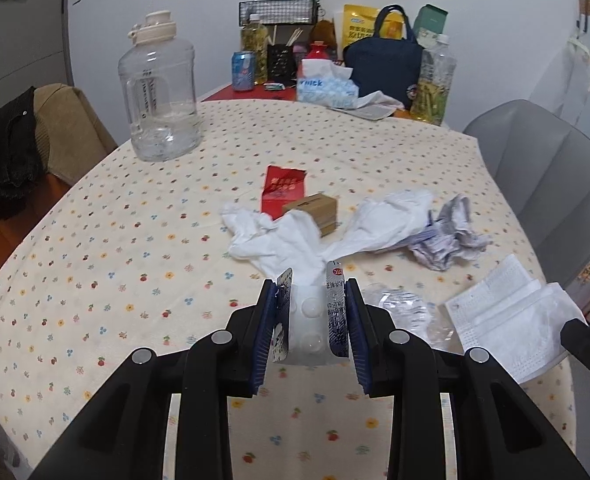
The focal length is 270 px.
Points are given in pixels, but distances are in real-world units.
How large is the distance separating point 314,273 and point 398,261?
0.295 feet

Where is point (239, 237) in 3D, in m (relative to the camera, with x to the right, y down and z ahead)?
(-0.047, -0.002, 0.225)

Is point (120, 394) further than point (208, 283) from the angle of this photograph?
No

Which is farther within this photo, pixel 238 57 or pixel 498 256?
pixel 238 57

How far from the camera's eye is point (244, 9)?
641 millimetres

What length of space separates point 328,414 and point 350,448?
0.029m

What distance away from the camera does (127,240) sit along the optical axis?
24.8 cm

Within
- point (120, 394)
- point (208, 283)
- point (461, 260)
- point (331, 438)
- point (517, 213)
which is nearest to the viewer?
point (120, 394)

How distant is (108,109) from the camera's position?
1105mm

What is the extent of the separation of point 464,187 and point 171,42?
486mm

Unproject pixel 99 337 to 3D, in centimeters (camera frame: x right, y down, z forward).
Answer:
(-16.1, 8.3, 17.0)

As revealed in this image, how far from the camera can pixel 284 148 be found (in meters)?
0.393

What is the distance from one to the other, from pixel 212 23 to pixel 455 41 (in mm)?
955

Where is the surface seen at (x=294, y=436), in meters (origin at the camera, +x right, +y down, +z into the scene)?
(-0.002, 0.124, 0.138)

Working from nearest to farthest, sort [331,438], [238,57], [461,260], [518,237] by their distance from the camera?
[331,438]
[461,260]
[518,237]
[238,57]

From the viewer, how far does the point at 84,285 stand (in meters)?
0.201

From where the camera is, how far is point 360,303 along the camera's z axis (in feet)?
0.322

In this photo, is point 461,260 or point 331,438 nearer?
point 331,438

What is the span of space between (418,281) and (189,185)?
284 millimetres

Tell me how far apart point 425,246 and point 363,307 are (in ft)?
0.533

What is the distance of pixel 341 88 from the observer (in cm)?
52.6

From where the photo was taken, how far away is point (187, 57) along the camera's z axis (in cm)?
30.1

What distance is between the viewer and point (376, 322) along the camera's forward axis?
0.297 feet
